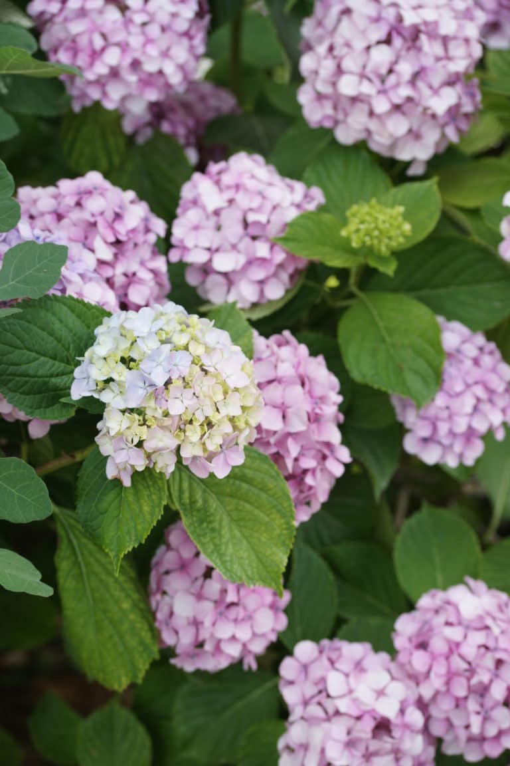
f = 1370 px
camera to the white hydrangea flower cluster at 169,392 distance pls
I need it in millimeters. Roughly is fine. Return JSON.
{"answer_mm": 894}
Next: the green leaf at 101,610 or the spot at 13,88, which is closer to the camera? Return JSON.
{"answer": "green leaf at 101,610"}
Camera-to-spot at 153,626 range, in millimeters? Roughly is fine. Return JSON.
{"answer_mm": 1096}
Roughly how far is the white hydrangea flower cluster at 169,392 from the green leaf at 101,610 in the actual scene, in millimeters? Roughly is fine. Return JSON.
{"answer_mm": 251}
Tell me if the spot at 310,290 is nearer to the camera than 2000 millimetres. Return JSON.
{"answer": true}
Tell me how far it is between the spot at 153,626 and the spot at 13,88. I need it in millimeters. Roughly is fine. Return JSON.
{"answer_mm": 521}
please estimate depth for the spot at 420,574
I need it in millimeters. Roughly is fine. Return JSON.
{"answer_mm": 1229}
